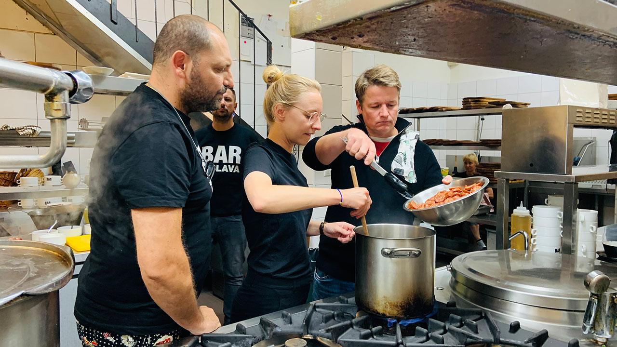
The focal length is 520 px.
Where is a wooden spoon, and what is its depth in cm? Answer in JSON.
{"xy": [356, 186], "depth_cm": 185.6}
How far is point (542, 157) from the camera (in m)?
1.958
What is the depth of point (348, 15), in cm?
112.0
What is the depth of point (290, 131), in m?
2.024
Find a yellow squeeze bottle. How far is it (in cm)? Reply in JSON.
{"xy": [519, 225], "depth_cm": 206.5}
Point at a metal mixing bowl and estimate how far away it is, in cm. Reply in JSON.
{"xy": [449, 208], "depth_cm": 173.0}
